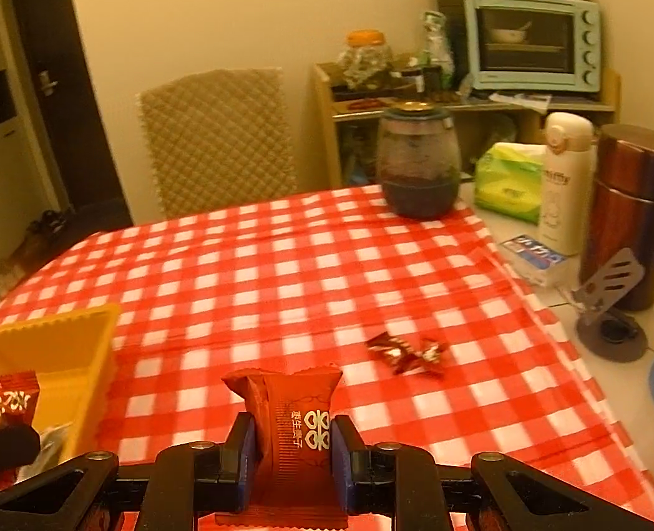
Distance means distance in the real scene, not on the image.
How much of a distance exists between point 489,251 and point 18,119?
331.7 centimetres

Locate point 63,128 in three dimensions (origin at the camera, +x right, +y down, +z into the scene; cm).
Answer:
(-190.8, -106.4, 294.1)

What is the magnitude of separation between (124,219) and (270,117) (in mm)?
1992

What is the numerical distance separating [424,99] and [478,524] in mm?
1306

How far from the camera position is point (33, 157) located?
2842 millimetres

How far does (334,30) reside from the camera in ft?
4.56

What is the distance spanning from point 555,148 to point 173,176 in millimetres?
1110

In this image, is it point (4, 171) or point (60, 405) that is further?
point (4, 171)

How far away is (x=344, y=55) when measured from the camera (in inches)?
52.35

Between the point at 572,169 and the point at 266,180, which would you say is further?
the point at 266,180

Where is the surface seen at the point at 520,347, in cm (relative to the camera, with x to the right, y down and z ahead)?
(20.0, 7.9, 44.4)

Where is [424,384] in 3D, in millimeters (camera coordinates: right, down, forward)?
(92, 109, 419)

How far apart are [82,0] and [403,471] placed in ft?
5.62

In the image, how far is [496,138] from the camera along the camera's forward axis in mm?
1330

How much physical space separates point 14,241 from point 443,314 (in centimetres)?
296.7

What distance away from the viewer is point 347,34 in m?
1.40

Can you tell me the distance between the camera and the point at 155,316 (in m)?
0.56

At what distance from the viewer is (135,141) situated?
151.0 centimetres

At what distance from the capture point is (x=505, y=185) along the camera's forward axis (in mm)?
687

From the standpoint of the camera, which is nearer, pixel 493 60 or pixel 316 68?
pixel 493 60

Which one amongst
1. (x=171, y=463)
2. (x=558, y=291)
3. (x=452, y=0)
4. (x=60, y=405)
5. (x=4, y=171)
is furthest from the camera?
(x=4, y=171)

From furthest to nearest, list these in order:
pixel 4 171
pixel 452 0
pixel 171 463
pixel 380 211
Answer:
pixel 4 171 > pixel 452 0 > pixel 380 211 > pixel 171 463

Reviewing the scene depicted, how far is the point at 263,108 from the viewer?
130.2 cm
